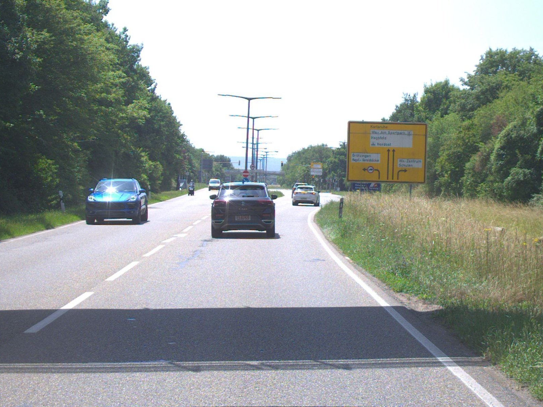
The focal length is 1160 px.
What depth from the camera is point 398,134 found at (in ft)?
196

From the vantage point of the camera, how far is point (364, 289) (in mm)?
16530

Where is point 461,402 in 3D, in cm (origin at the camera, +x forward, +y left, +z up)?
(814, -133, -138)

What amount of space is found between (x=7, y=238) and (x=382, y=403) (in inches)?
889

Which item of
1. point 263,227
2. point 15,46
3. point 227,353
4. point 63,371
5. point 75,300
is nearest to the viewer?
point 63,371

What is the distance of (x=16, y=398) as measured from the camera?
800 cm

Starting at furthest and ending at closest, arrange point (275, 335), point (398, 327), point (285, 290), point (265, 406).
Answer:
point (285, 290), point (398, 327), point (275, 335), point (265, 406)

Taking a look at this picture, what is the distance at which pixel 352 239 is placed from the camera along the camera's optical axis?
2897 centimetres

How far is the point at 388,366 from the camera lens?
379 inches

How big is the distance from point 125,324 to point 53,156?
40.6 m

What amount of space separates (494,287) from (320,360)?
7.63 meters

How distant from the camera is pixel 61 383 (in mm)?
8673

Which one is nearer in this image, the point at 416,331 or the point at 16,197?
the point at 416,331

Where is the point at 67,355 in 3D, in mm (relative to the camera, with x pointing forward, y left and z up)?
(10049, 1762, -1305)

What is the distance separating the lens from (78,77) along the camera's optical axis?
52.7 metres

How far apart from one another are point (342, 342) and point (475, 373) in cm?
200

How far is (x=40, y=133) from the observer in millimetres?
49955

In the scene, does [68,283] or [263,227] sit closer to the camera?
[68,283]

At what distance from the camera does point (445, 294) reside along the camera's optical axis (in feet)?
53.1

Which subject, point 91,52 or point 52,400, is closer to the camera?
point 52,400

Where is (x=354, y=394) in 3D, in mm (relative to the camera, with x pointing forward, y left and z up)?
(8352, -593, -1363)

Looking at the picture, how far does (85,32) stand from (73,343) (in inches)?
1620

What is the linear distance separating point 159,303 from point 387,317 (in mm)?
3019
